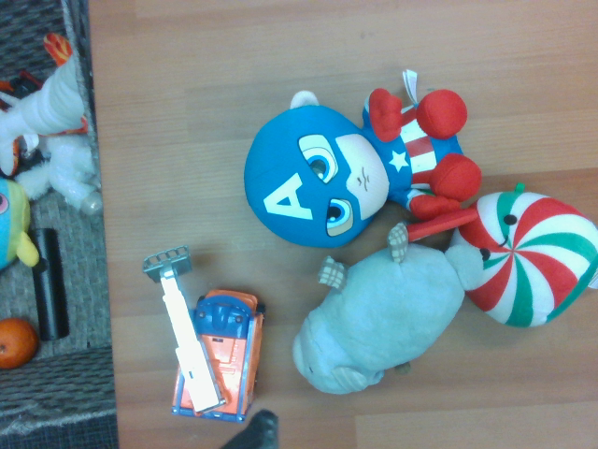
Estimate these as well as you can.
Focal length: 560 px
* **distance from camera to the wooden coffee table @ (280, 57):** 0.407 m
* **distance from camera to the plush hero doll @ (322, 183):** 0.329 m
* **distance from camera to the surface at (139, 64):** 0.412 m
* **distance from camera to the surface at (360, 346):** 0.337 m
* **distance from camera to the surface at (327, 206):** 0.333 m
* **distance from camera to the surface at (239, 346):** 0.354 m
